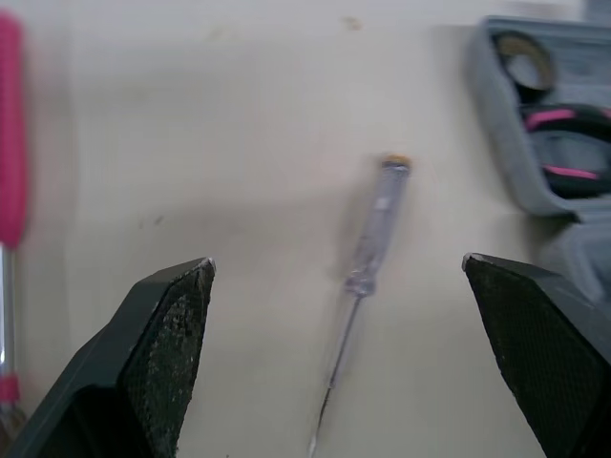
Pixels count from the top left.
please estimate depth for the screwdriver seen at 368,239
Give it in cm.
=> 16.6 centimetres
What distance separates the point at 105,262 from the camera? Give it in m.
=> 0.142 metres
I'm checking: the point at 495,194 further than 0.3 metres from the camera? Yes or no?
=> no
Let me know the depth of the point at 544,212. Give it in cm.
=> 17.8 centimetres
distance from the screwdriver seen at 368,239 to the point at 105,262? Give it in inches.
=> 4.2 inches
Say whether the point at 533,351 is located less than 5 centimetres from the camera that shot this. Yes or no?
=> no
